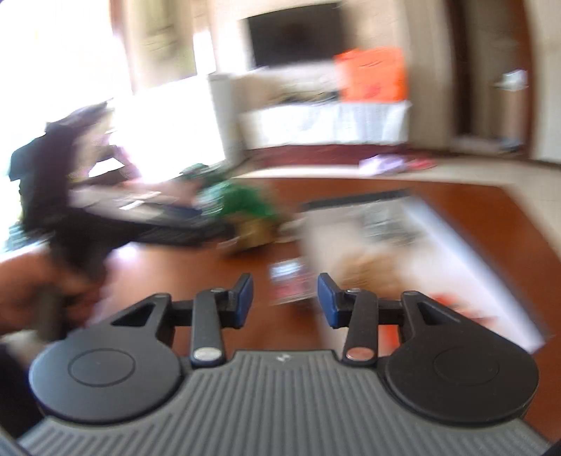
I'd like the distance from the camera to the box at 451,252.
27.7 cm
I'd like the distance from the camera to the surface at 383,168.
169.1 cm
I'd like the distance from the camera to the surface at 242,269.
32.6 cm
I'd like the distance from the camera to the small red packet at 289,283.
26.9 cm
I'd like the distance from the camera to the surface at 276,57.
199.4 cm
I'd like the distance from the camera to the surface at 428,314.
7.3 cm
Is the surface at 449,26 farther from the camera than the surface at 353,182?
Yes
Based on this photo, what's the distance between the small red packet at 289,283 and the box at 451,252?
20.6 cm
